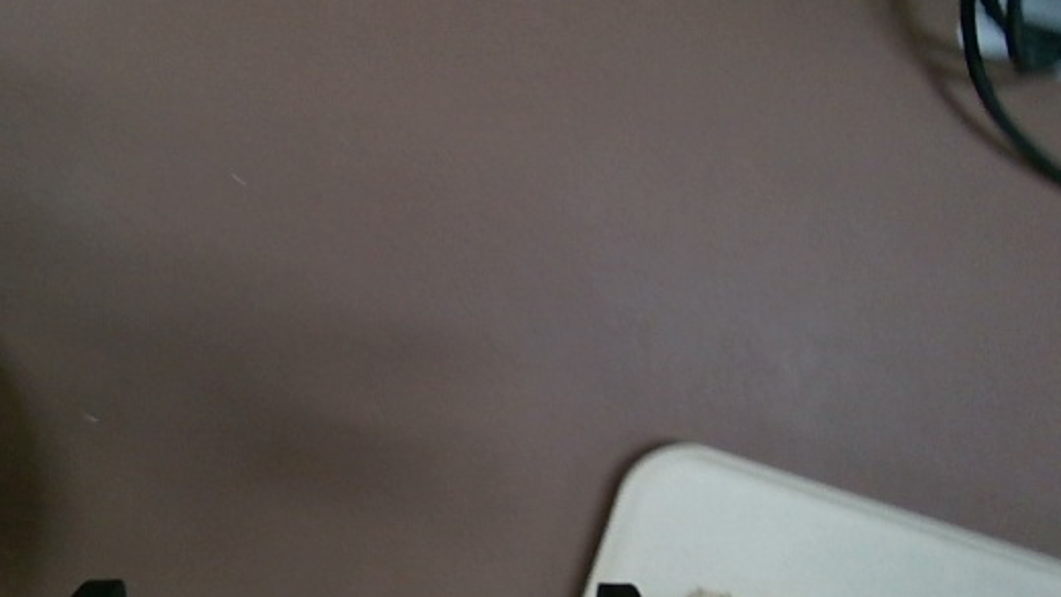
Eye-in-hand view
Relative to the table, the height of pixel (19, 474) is 0 millimeters.
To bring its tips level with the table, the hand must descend 230 millimeters.
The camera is 391 millimeters above the table.
